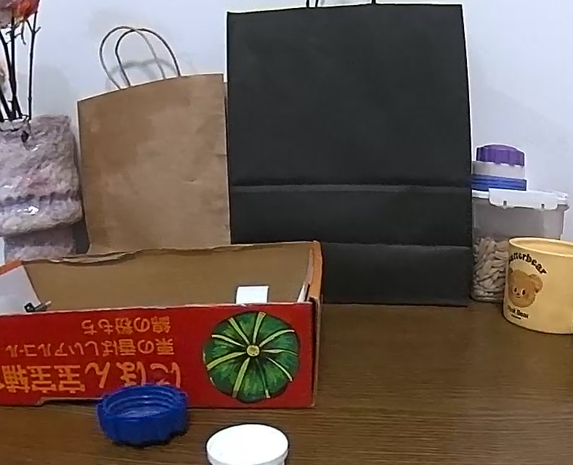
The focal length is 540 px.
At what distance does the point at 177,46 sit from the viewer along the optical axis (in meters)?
0.691

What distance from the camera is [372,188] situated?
0.564 metres

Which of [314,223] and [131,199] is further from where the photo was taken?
[131,199]

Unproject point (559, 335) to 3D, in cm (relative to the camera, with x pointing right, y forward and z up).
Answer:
(25.9, 45.8, -8.4)

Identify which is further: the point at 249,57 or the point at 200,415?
the point at 249,57

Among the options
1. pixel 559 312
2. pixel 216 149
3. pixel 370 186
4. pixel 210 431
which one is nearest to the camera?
pixel 210 431

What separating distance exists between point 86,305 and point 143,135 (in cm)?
22.4

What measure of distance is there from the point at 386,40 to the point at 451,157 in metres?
0.141

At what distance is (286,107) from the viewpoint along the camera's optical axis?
1.874ft

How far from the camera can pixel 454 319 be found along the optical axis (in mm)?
517

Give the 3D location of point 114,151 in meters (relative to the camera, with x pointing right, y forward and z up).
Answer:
(-0.217, 0.669, 0.112)

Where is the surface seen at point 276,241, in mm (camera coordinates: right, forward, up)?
(-11, 587, -9)

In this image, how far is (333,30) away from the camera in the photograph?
55.5cm

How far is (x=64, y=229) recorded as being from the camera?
26.60 inches

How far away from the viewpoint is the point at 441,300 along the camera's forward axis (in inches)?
22.04

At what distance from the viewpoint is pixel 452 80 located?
535 millimetres

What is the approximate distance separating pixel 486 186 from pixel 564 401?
0.281 meters

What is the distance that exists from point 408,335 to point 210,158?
0.318 meters

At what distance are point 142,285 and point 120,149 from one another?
20.5cm

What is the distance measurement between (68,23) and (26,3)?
0.241m

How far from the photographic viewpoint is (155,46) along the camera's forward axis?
696 millimetres

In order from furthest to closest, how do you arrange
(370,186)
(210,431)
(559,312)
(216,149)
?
(216,149) > (370,186) > (559,312) > (210,431)

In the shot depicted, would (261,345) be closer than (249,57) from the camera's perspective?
Yes
